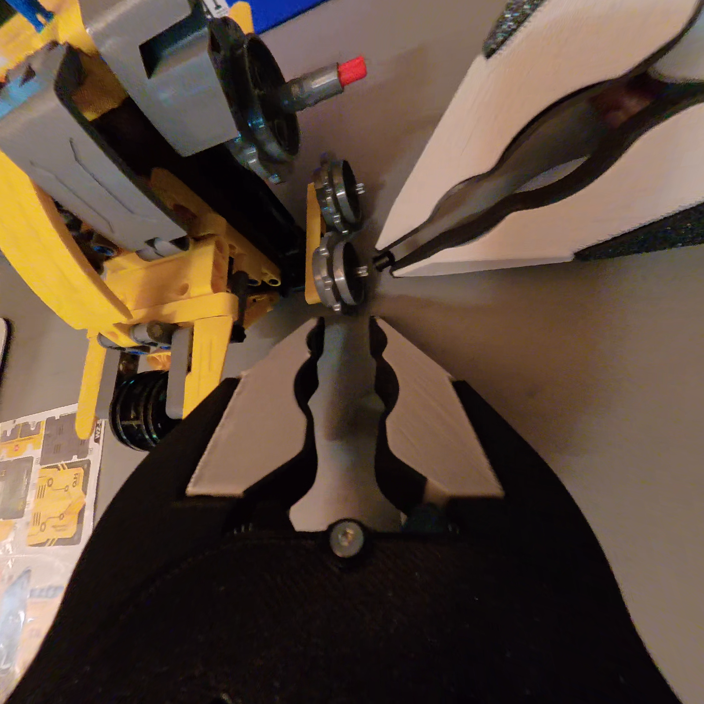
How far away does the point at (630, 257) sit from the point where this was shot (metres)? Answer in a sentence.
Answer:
Along the camera's viewing axis, the point at (630, 257) is 0.123 metres out.
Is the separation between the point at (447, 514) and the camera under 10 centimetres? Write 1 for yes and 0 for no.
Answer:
1
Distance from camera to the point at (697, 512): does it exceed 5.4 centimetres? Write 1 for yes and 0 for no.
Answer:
1
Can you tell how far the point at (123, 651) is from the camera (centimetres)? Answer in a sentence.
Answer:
Relative to the camera, the point at (123, 651) sits at a depth of 4.0 centimetres.
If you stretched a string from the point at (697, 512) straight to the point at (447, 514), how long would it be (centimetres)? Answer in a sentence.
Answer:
The actual distance between the point at (697, 512) and the point at (447, 514) is close to 10.3 centimetres.
